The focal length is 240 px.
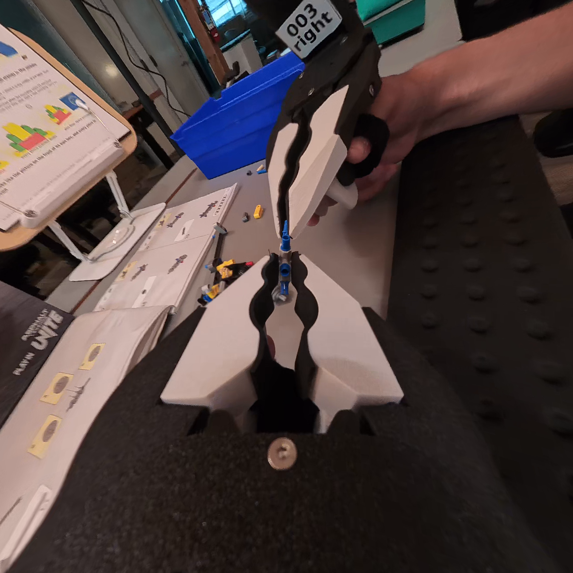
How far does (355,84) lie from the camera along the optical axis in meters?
0.146

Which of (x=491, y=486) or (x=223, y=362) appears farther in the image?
(x=223, y=362)

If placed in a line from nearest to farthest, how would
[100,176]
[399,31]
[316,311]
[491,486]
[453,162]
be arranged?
1. [491,486]
2. [316,311]
3. [453,162]
4. [100,176]
5. [399,31]

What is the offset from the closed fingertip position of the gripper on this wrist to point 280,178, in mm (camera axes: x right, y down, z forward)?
(-4, -59, 10)

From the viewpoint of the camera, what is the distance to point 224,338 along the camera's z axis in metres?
0.082

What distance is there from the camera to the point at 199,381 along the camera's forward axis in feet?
0.224

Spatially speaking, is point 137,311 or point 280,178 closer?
point 280,178

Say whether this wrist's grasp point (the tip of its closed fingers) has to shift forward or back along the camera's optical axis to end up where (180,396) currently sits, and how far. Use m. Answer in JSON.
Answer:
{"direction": "back", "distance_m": 0.088}

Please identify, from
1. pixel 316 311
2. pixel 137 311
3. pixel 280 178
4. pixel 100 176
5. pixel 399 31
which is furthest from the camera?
pixel 399 31

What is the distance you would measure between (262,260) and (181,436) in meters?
0.084

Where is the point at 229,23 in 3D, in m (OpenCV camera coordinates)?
(-0.992, -4.563, 4.174)

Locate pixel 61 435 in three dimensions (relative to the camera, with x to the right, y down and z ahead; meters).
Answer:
(-0.222, 0.147, 0.237)

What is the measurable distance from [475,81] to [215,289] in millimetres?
311

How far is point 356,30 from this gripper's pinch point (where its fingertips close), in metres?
0.170

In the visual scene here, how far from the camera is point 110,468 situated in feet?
0.166

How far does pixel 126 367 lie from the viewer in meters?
0.235

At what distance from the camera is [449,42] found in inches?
17.53

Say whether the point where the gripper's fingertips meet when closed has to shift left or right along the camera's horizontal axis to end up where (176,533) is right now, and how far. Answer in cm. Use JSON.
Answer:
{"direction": "left", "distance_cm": 1.8}

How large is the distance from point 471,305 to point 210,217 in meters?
0.379

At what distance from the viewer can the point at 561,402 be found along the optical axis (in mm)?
102

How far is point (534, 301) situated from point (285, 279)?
134 millimetres

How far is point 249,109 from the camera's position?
1.309 feet

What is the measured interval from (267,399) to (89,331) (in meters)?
0.300

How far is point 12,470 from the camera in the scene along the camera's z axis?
24.2 centimetres

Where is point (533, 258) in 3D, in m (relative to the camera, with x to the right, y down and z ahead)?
(0.145, -0.017, 0.141)

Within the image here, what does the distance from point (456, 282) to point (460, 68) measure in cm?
19.9

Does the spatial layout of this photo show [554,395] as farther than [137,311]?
No
